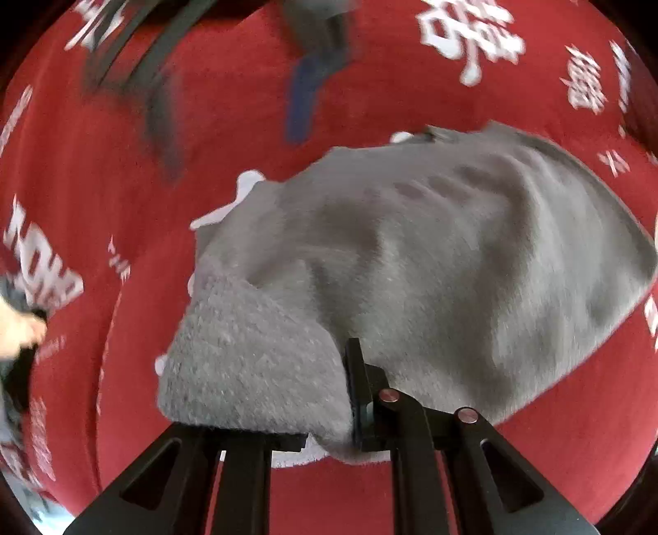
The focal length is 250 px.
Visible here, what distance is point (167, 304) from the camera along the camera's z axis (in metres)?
0.214

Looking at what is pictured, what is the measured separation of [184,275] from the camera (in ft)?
0.761

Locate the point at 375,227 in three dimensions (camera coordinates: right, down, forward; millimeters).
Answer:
(30, -33, 157)

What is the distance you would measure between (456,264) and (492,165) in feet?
0.396

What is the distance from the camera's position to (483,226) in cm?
15.0

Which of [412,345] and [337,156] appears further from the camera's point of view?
[337,156]

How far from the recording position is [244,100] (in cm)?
22.5

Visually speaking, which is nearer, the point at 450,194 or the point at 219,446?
the point at 219,446

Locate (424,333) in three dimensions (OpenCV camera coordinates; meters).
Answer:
(0.053, 0.030, 0.131)

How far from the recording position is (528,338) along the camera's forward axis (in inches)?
4.51

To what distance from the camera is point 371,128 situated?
10.59 inches

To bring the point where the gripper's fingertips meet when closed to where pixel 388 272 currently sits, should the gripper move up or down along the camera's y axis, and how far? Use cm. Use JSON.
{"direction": "up", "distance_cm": 3.9}

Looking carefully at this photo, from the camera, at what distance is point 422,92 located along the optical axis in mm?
243

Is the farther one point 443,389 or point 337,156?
point 337,156

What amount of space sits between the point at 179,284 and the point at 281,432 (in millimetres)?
213

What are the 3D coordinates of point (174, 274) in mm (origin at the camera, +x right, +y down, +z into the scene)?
(-167, -6, 238)

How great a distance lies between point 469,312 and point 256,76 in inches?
12.20

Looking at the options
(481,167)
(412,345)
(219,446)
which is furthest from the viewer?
(481,167)

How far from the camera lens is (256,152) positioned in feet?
0.880

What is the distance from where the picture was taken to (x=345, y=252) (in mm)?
152

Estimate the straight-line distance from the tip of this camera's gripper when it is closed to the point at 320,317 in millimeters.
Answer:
16

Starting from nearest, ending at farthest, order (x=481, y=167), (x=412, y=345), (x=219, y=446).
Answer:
(x=219, y=446) < (x=412, y=345) < (x=481, y=167)

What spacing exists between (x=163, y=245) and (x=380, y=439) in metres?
0.338

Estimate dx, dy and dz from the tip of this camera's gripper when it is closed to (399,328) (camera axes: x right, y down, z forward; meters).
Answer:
(0.039, -0.008, 0.002)

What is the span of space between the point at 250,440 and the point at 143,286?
0.281 meters

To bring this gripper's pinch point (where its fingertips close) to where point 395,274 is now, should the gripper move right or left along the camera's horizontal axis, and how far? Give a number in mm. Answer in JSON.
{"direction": "right", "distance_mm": 39}

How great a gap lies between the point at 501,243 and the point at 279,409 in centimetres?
15.9
